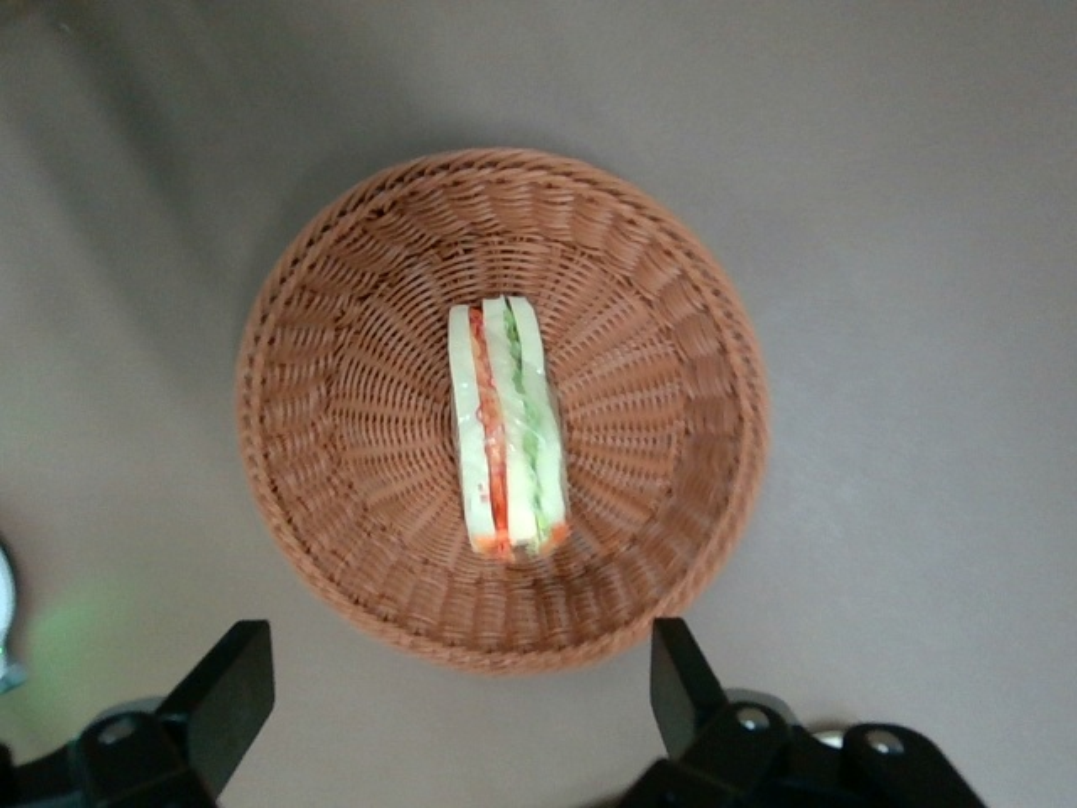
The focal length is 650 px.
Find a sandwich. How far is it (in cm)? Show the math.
Location: (510, 453)
Edge pixels: (456, 434), (558, 424)
Size in the image = sqrt((558 - 456)^2 + (434 - 424)^2) = 102 px
Real size ≈ 5.0 cm
Distance = focal length * real size / size in the image = 650 * 5.0 / 102 = 31.9 cm
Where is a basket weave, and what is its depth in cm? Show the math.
Location: (652, 354)
Edge pixels: (238, 411), (766, 411)
Size in the image = 766 - 238 = 528 px
Real size ≈ 28.8 cm
Distance = focal length * real size / size in the image = 650 * 28.8 / 528 = 35.5 cm
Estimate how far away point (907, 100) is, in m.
0.347
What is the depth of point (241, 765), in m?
0.489
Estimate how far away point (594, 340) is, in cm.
37.9
